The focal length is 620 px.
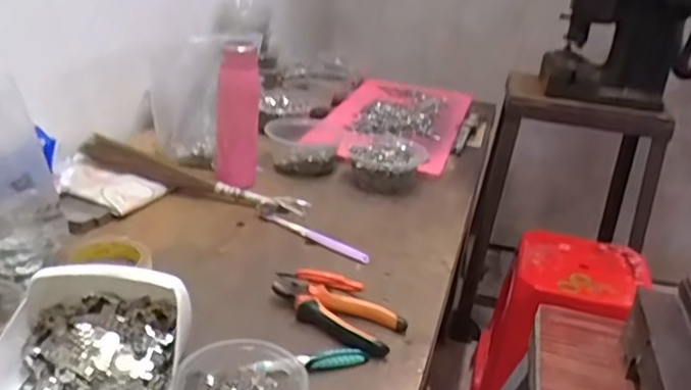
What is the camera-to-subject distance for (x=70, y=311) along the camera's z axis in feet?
1.86

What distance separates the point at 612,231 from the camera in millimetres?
1951

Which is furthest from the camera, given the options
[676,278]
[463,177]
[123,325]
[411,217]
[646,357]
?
[676,278]

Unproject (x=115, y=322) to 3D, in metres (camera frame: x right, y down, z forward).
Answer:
(-0.204, 0.113, 0.548)

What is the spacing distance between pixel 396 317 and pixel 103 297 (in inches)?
11.68

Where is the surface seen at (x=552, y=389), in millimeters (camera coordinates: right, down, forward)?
(220, 206, 654)

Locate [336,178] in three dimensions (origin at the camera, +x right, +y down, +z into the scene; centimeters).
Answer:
(-1.4, -2.8, 102.0)

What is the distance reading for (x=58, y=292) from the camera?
0.58 m

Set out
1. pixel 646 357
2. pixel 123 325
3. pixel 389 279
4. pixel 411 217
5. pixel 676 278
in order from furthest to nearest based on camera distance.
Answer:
1. pixel 676 278
2. pixel 411 217
3. pixel 389 279
4. pixel 646 357
5. pixel 123 325

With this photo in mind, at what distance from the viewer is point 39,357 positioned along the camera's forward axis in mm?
531

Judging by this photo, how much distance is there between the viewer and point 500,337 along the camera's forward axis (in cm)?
123.9

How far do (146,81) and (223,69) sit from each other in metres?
0.17

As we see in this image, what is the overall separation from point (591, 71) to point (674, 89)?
22.2 cm

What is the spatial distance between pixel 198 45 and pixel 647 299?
0.75 m

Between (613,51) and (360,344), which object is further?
(613,51)

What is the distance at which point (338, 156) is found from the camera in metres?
1.08

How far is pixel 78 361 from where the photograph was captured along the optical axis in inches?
20.30

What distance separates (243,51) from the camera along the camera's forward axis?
34.75 inches

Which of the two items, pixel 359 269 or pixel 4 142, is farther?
pixel 359 269

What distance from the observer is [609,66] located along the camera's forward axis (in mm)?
1664

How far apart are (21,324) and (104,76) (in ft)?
1.74

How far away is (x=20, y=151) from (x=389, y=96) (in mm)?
974
